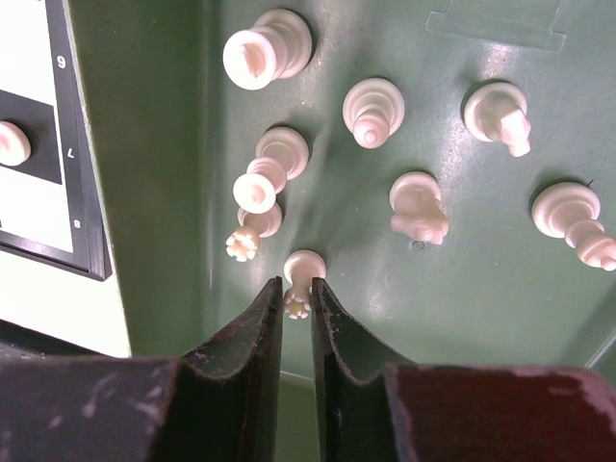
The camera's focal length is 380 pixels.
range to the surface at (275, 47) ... 8.9 centimeters
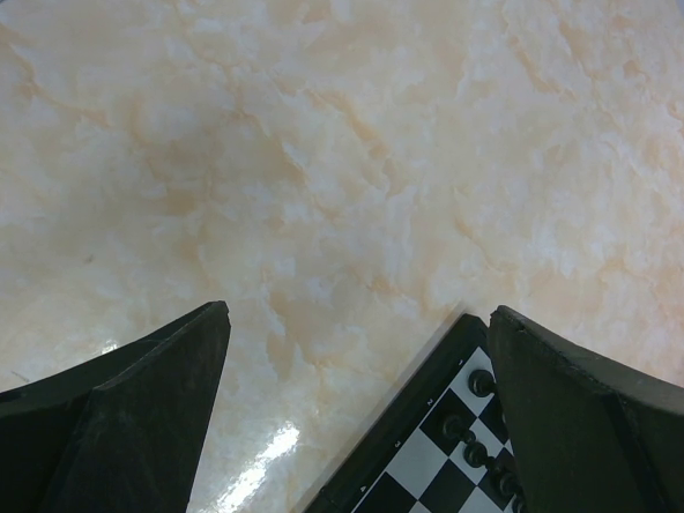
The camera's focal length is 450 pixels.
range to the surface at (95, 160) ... 21.9 centimeters
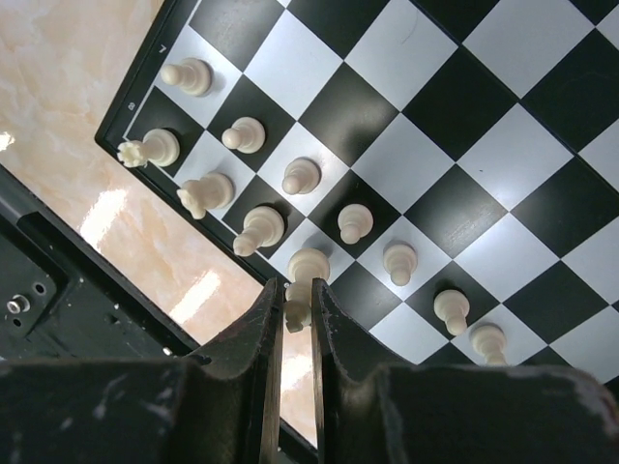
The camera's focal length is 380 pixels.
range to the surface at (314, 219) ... 18.2 centimeters
